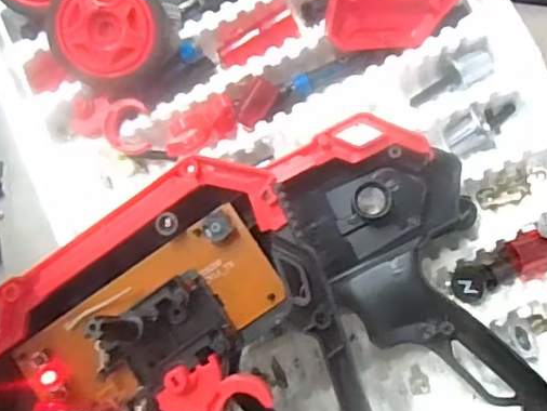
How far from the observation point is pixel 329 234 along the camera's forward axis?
30.1 centimetres

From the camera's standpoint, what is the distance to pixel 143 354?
223 millimetres

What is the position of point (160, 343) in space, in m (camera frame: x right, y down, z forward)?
(-0.040, 0.049, 0.222)

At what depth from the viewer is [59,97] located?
33.4cm

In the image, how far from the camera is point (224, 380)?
21.2cm

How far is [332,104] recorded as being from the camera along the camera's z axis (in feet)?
1.079

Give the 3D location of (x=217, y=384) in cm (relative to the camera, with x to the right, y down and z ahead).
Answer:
(-1.9, 6.0, 21.2)

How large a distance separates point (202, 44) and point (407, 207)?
0.141 m

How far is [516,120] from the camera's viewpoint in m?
0.319

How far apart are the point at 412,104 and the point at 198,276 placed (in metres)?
0.168

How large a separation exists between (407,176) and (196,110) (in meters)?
0.114

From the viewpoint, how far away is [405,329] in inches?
10.99

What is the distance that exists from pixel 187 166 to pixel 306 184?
0.096 m

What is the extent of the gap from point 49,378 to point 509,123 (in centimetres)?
24.9

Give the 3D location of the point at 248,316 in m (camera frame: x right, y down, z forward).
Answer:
(-0.009, 0.039, 0.222)

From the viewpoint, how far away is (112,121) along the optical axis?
321 millimetres

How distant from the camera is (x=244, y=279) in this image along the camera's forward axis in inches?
8.75
